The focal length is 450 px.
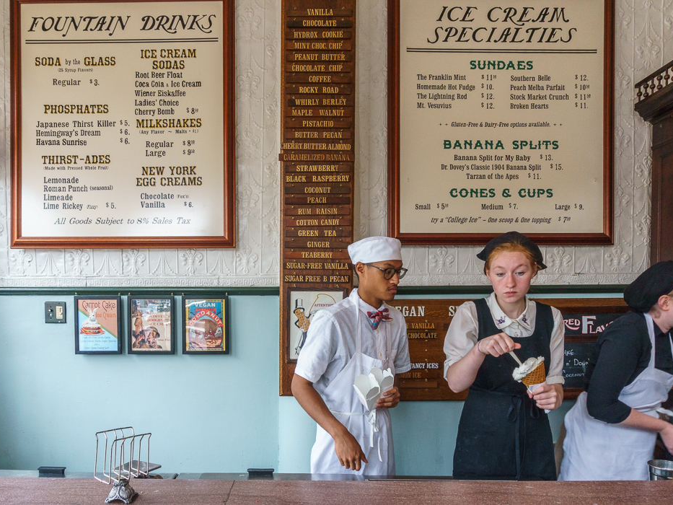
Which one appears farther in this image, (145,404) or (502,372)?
(145,404)

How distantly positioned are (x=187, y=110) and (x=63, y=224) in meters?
1.05

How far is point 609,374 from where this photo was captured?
5.62ft

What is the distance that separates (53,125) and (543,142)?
3061 mm

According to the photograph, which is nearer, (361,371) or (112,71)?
(361,371)

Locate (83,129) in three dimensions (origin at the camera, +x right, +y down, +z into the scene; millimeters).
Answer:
(-1575, -764, 2805)

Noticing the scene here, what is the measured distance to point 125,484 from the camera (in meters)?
1.11

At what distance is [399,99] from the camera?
280 cm

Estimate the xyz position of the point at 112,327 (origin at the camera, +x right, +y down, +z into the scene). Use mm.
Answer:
(-1387, 466, 2789)

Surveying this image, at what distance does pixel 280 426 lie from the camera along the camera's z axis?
2.72 metres

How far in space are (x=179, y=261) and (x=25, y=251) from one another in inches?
37.9

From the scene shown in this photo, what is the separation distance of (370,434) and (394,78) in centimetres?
206

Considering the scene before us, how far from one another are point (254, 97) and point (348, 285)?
4.32 ft

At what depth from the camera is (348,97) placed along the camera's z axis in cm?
265

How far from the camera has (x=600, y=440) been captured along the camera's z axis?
1.87 meters

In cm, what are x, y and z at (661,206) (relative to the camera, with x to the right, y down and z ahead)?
(196, -28, 274)

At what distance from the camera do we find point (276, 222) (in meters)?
2.86

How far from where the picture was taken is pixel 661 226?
2752mm

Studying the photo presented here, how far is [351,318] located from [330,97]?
143cm

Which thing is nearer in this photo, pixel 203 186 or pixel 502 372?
pixel 502 372

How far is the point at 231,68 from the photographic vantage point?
2797mm
